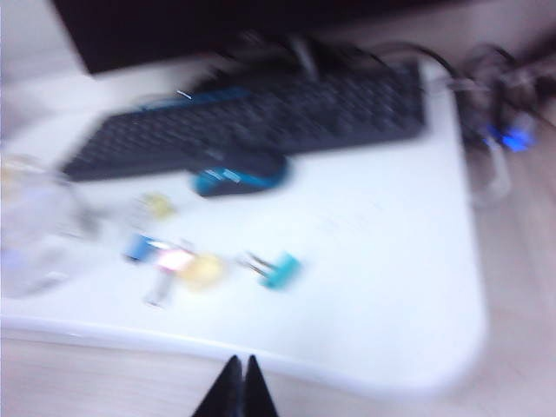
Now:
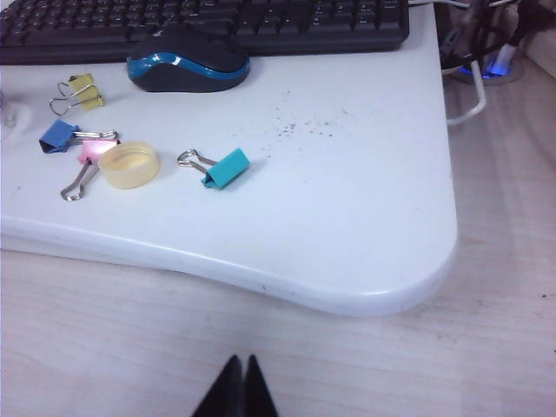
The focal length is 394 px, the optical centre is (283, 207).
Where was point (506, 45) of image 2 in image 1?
[522, 115]
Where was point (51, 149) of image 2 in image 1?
[132, 260]
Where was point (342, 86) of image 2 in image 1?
[371, 179]
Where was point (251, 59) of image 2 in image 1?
[291, 160]
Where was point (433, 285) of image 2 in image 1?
[467, 371]
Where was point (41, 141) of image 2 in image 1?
[124, 254]
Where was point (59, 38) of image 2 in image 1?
[130, 157]
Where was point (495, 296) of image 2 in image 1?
[534, 370]
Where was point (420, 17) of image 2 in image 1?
[435, 104]
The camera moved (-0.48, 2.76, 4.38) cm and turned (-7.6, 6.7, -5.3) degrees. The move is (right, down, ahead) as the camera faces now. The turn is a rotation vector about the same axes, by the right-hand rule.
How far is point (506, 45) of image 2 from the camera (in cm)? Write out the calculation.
Same point in image 1: (522, 115)
Lens distortion: small
Corrected for the turn = (522, 115) rotated by (7.6, -6.7, 5.3) degrees = (479, 86)
Shift in y = 86 - 45 = 41 px
Pixels from centre = 86 - 207 = -121 px
Depth = (focal length * move down - pixels from centre * move ahead) / shift = (394 * 2.76 - (-121) * 4.38) / 41 = (1087.44 - (-529.98)) / 41 = 1617.42 / 41 = 39.4 cm
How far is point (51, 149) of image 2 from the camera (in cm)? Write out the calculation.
Same point in image 1: (132, 260)
Lens distortion: small
Corrected for the turn = (132, 260) rotated by (7.6, -6.7, 5.3) degrees = (76, 192)
Shift in y = 192 - 149 = 43 px
Pixels from centre = 192 - 207 = -15 px
Depth = (focal length * move down - pixels from centre * move ahead) / shift = (394 * 2.76 - (-15) * 4.38) / 43 = (1087.44 - (-65.7)) / 43 = 1153.14 / 43 = 26.8 cm
